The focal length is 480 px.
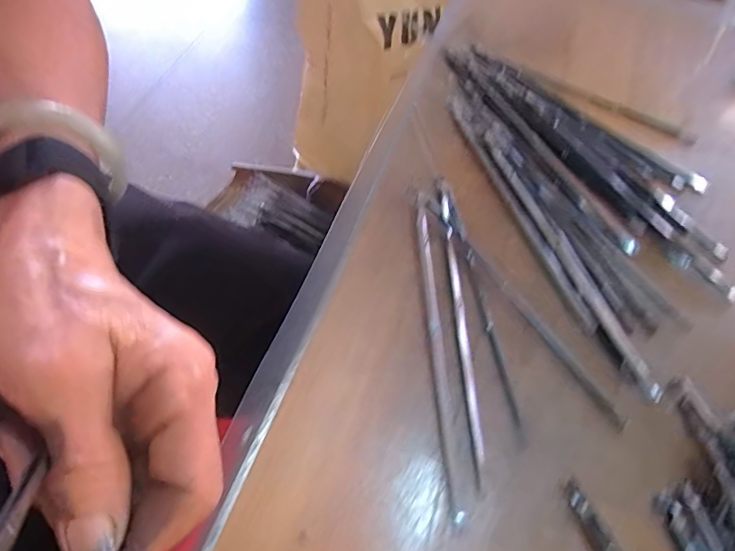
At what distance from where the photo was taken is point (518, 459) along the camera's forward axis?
230 mm

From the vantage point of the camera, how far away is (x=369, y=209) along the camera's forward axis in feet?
0.991

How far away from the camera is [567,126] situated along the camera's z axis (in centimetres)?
34.4

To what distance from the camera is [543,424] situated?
0.240 m

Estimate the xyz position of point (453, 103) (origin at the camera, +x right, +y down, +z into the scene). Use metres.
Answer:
(0.063, -0.128, 0.365)

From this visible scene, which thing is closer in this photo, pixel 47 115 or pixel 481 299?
pixel 47 115

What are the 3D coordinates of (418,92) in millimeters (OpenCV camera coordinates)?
(38, -139, 371)

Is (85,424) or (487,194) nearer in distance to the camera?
(85,424)

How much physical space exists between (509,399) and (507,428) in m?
0.014

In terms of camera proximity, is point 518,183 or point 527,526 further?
point 518,183

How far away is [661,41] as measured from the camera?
470mm

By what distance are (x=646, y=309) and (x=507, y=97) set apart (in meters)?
0.173

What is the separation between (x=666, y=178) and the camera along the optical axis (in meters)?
0.339

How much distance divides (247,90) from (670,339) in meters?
1.216

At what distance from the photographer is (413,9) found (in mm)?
714

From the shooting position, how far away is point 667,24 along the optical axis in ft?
1.519

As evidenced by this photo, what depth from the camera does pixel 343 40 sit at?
2.655 ft

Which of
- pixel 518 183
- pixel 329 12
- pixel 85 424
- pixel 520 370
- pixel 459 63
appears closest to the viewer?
pixel 85 424

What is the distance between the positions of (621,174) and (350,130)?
68.1 cm

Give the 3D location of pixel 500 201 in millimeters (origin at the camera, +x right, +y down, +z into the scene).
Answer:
(83, -47, 314)

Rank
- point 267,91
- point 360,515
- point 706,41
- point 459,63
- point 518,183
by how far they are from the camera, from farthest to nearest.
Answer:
point 267,91 → point 706,41 → point 459,63 → point 518,183 → point 360,515

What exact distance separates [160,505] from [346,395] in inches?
4.29

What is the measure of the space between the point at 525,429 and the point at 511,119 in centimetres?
21.6
